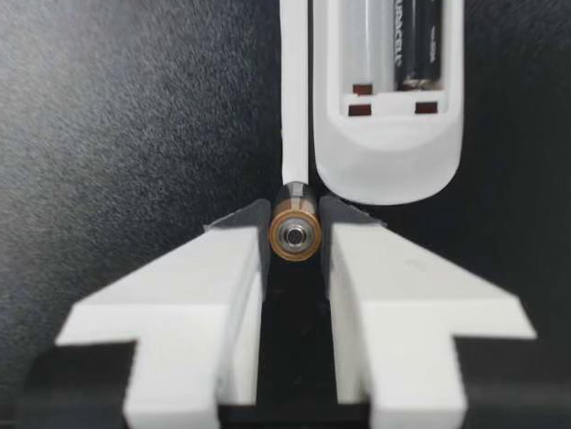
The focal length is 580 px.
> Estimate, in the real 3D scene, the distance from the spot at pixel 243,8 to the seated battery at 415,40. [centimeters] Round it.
6 centimeters
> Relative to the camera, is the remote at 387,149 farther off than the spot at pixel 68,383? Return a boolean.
true
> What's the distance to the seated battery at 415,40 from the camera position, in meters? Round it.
0.17 meters
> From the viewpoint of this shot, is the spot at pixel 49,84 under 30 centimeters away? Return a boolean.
true
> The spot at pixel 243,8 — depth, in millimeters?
193 millimeters
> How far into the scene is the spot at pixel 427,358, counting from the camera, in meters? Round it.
0.06 meters
